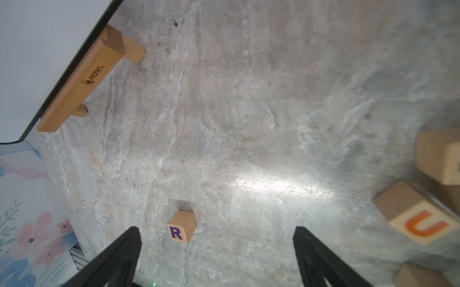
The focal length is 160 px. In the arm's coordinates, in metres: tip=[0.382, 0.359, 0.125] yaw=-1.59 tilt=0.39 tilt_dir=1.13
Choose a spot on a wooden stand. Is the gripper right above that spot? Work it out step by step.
Wooden stand: at (114, 46)
Where the gripper would land: (254, 162)
Error right in the image ≈ -0.126 m
Error up in the image ≈ 0.112 m
Image right, in the arm's axes = (cos(yaw), sin(yaw)) = (cos(-1.59), sin(-1.59)) = (-0.019, -1.000)
Image up, in the arm's axes = (-sin(yaw), cos(yaw)) = (1.000, -0.019)
Move = error right · image right + error up · image up = -0.126 · (-0.019, -1.000) + 0.112 · (1.000, -0.019) = (0.114, 0.124) m
Target = tip + move = (0.382, 0.359) + (0.114, 0.124) = (0.496, 0.483) m
Length of the move = √(0.114² + 0.124²) = 0.168 m
Lined up (within 0.02 m)? 0.168 ≥ 0.02, so no
